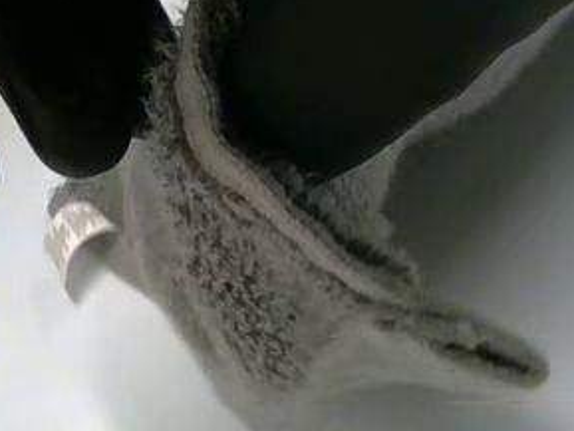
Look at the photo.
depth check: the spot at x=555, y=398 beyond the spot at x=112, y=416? No
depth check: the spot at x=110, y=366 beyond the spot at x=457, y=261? Yes
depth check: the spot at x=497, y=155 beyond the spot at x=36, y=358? No
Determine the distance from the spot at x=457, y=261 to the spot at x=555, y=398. It's about 5.5 cm.
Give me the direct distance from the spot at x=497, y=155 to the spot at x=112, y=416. Around 17.5 cm, point to point.
